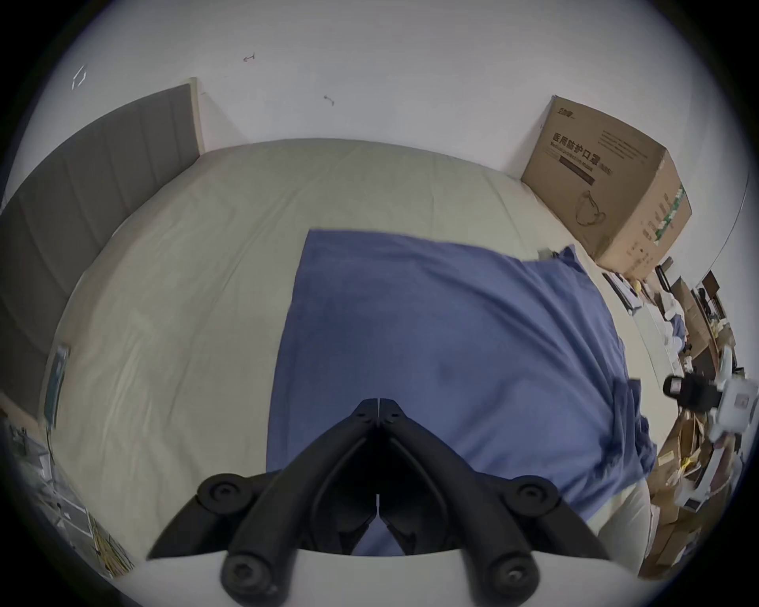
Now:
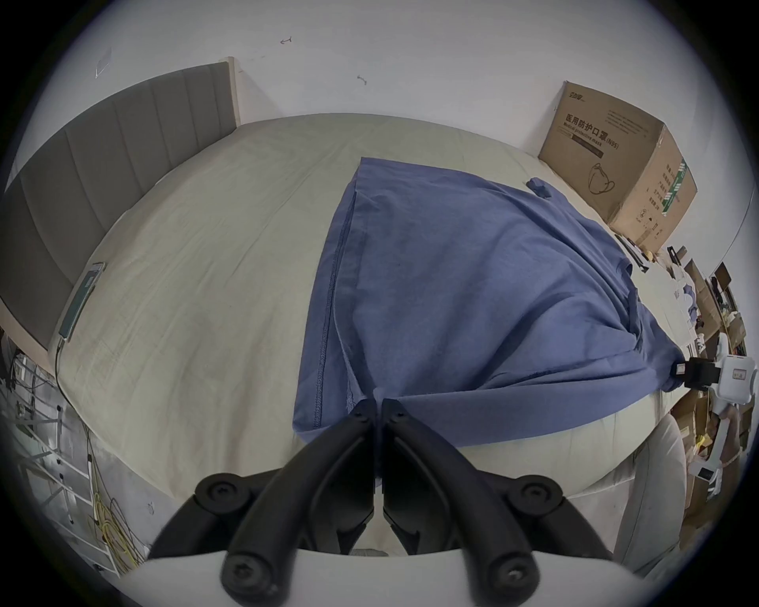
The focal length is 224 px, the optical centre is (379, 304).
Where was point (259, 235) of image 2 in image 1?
[186, 364]
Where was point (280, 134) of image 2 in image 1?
[232, 175]
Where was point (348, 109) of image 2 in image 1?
[314, 134]
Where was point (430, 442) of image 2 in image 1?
on the gripper
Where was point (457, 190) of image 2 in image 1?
[415, 274]
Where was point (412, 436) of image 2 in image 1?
on the gripper
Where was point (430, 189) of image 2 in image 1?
[379, 280]
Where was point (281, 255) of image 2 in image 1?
[207, 400]
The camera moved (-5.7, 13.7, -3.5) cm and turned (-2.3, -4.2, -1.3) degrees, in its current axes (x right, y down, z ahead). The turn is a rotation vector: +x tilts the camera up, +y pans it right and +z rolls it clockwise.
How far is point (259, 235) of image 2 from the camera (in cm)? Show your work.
In image 1: (186, 364)
Lens distortion: too large to triangulate
Estimated depth ≈ 23.5 cm
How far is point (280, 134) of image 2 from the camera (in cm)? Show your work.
In image 1: (232, 175)
Lens distortion: too large to triangulate
Estimated depth ≈ 50.8 cm
